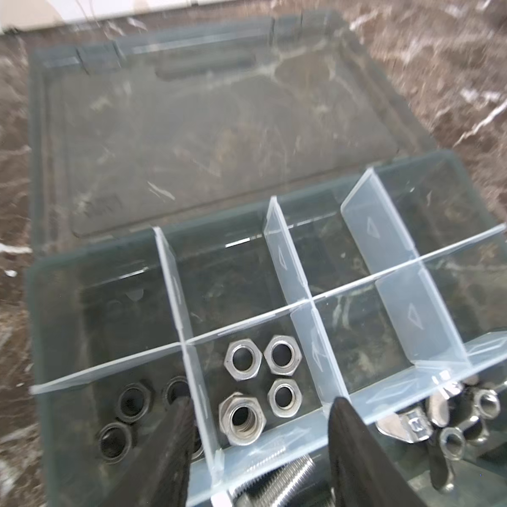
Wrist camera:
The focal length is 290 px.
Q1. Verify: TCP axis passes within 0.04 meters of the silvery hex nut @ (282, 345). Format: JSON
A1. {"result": false}

